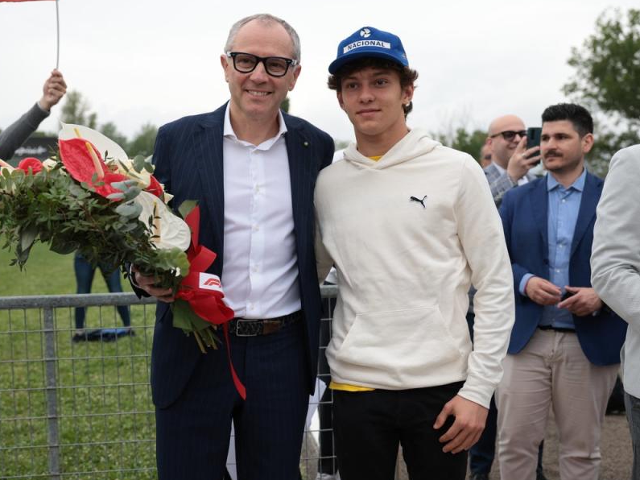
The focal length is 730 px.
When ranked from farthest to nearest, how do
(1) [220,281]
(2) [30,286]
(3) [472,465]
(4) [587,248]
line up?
(2) [30,286] → (3) [472,465] → (4) [587,248] → (1) [220,281]

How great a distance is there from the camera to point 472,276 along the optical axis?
2811 mm

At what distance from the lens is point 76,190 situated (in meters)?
2.30

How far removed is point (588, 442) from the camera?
407 cm

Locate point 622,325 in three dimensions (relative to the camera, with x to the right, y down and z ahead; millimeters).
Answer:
(1684, 477, 4104)

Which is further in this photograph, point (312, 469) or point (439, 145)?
point (312, 469)

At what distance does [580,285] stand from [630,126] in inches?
2309

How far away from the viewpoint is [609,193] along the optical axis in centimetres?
280

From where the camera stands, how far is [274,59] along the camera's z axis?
9.00 feet

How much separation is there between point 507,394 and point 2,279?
1515cm

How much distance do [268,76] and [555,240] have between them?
2.25 m

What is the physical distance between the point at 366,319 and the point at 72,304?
5.58ft

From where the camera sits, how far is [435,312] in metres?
2.70

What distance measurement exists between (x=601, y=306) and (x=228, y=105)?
2378mm

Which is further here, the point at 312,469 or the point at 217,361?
the point at 312,469

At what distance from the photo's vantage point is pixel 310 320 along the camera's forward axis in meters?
2.86

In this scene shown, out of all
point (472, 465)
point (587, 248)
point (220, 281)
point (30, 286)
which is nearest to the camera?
point (220, 281)

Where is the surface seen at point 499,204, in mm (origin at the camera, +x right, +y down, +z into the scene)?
(1243, -243, 5093)

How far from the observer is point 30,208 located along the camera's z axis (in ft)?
7.66

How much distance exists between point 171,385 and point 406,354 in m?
0.90

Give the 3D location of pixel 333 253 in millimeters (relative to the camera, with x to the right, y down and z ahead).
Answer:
(54, 53, 2889)

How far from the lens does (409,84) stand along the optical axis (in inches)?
115

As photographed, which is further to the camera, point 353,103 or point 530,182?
point 530,182
